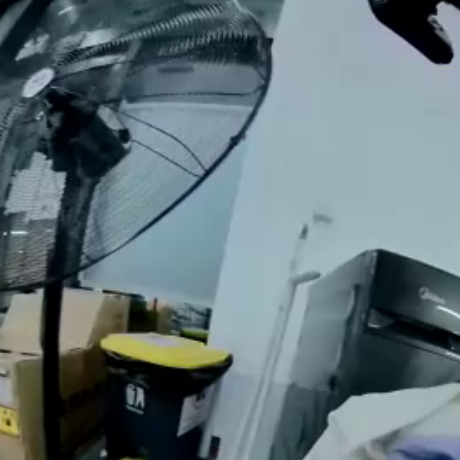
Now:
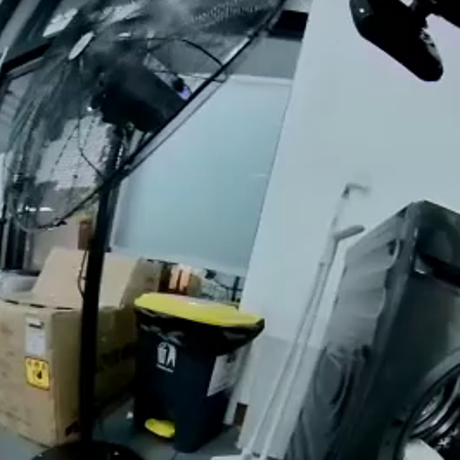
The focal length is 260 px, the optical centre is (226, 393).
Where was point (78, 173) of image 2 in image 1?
[46, 204]
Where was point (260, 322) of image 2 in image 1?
[227, 358]
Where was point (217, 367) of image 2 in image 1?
[185, 407]
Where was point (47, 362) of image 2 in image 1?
[14, 410]
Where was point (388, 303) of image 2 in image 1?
[343, 358]
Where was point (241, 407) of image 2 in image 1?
[215, 440]
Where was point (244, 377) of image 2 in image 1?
[215, 413]
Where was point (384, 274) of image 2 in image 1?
[341, 324]
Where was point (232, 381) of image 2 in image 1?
[203, 417]
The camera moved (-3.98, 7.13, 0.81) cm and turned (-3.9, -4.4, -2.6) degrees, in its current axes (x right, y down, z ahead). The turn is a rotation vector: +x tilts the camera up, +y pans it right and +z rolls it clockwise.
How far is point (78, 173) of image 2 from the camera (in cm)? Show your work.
Same point in image 1: (46, 204)
Lens distortion: too large to triangulate
Estimated depth ~ 125.7 cm
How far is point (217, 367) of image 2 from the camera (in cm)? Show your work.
Same point in image 1: (185, 407)
Lens distortion: small
With the camera's turn undone = (185, 407) rotated by (3.9, 4.4, 2.6) degrees = (205, 388)
Disparity in y = 388 - 367 = 21 px
Pixels from centre = 388 - 393 = -5 px
Depth = (focal length * move down - pixels from centre * move ahead) / disparity = (260 * 7.13 - (-5) * 0.81) / 21 = (1853.8 - (-4.05)) / 21 = 1857.85 / 21 = 88.5 cm
